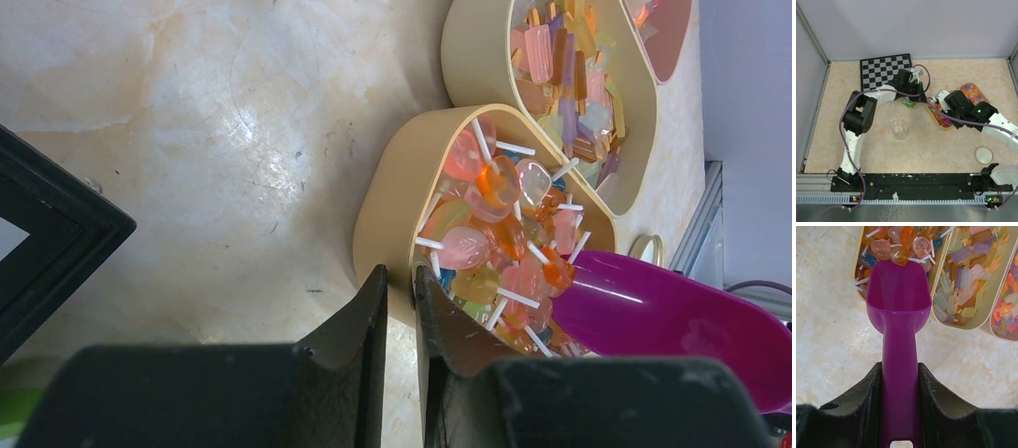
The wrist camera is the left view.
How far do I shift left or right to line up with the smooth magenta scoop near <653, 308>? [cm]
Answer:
Right: 13.4 cm
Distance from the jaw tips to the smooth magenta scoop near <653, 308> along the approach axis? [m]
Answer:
0.022 m
